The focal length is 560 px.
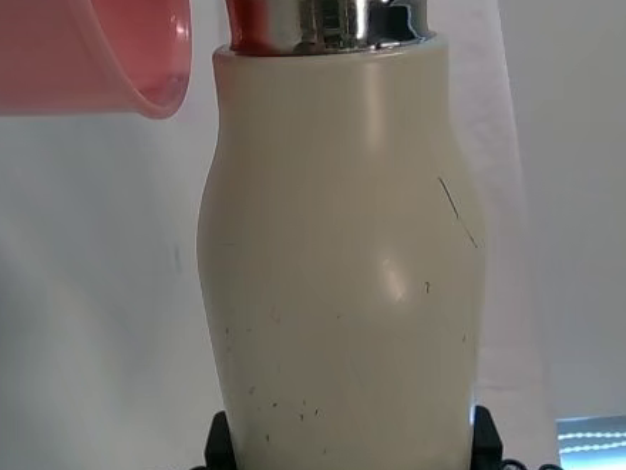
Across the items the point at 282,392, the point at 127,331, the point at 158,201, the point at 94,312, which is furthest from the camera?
the point at 158,201

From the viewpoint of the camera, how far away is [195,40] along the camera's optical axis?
495 millimetres

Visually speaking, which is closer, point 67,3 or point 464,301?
point 67,3

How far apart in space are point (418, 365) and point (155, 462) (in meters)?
0.232

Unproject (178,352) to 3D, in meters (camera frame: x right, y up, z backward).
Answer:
(-0.086, -0.076, -0.362)

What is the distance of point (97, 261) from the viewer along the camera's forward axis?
0.260m

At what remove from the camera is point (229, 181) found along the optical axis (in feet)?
0.371

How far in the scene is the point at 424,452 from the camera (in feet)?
0.437

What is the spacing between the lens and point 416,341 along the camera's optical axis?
116 mm

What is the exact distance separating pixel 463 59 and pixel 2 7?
592mm

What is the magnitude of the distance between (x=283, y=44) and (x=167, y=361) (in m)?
0.275

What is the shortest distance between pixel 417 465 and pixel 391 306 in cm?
4.9

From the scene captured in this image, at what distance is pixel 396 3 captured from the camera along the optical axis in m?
0.097

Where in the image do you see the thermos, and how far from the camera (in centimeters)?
(347,281), 10.9 centimeters

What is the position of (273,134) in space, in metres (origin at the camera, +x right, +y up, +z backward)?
(-0.007, 0.019, -0.104)

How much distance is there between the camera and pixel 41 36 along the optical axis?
0.287ft

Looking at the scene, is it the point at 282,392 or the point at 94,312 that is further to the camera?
the point at 94,312

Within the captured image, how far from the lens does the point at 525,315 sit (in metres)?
0.567
